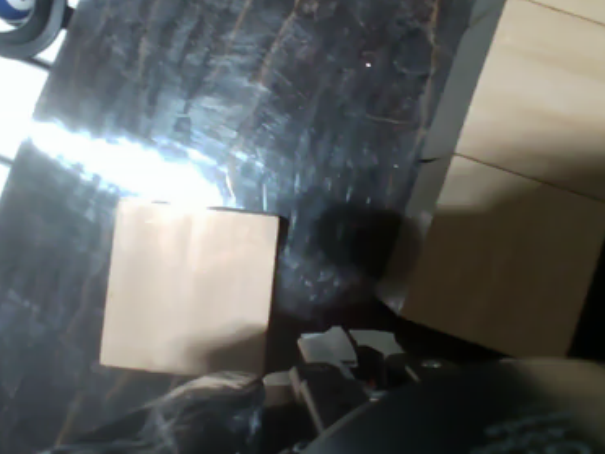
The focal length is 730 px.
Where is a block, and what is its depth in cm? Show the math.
Position in the image: (194, 254)
Endpoints: (180, 372), (198, 209)
Size in pixels = sqrt((198 - 180)**2 + (372 - 209)**2) = 164 px
True size ~ 5.8 cm
Distance = focal length * true size / size in pixels = 730 * 5.8 / 164 = 25.8 cm
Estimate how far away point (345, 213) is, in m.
0.32
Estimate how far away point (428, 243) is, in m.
0.26
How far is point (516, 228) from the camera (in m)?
0.26
